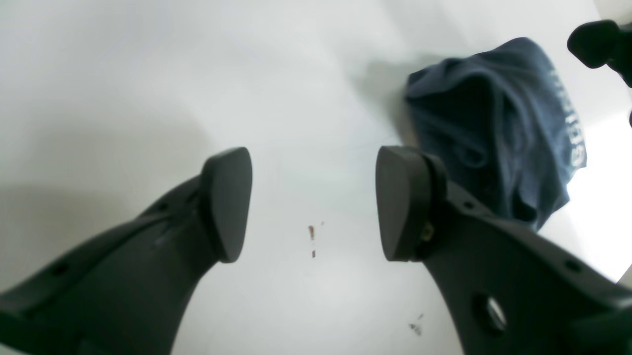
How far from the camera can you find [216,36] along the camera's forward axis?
19.1 centimetres

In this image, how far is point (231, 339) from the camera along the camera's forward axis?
0.158 metres

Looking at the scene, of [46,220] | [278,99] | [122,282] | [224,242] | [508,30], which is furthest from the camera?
[508,30]

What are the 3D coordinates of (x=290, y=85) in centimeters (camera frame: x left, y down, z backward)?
(2.4, -7.3, -20.4)

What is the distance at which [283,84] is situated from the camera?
0.202 meters

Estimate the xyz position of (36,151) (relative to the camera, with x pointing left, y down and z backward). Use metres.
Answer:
(0.153, -0.016, -0.142)

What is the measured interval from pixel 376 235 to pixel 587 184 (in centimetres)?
32.0

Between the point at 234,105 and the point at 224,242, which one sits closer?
the point at 224,242

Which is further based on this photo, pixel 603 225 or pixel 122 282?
pixel 603 225

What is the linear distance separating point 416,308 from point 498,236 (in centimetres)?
17.0

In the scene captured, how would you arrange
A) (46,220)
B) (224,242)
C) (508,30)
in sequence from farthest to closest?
(508,30)
(46,220)
(224,242)

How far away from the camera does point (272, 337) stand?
6.53 inches

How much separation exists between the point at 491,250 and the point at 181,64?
0.200 metres

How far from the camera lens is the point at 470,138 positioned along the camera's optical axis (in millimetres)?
214

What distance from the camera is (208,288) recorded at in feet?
0.523

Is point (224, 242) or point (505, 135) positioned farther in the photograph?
point (505, 135)

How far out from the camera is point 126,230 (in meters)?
0.063

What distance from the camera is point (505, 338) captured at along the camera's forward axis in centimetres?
6.2

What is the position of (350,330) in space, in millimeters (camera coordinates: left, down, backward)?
(-20, 104, -184)

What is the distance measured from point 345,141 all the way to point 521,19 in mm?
321

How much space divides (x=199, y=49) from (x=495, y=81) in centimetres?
21.5

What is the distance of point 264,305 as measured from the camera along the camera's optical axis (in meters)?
0.168

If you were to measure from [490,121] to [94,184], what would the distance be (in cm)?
26.6
